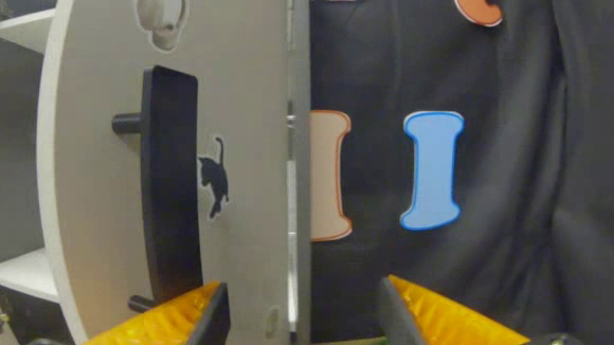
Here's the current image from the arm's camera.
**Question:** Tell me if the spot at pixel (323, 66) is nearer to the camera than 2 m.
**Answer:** Yes

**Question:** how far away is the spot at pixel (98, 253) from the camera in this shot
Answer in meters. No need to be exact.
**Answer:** Approximately 0.12 m

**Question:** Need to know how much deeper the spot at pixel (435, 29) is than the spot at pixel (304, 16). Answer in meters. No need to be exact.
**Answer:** Approximately 0.37 m

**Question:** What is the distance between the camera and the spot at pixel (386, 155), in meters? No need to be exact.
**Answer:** Approximately 0.73 m

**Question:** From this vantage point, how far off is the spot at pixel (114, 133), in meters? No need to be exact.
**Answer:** Approximately 0.13 m

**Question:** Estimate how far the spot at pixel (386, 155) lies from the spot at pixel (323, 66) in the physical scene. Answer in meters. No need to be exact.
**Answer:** Approximately 0.26 m

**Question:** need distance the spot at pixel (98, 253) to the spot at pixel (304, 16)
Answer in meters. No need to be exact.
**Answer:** Approximately 0.33 m

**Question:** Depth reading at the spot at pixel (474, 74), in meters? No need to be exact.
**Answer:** Approximately 0.73 m

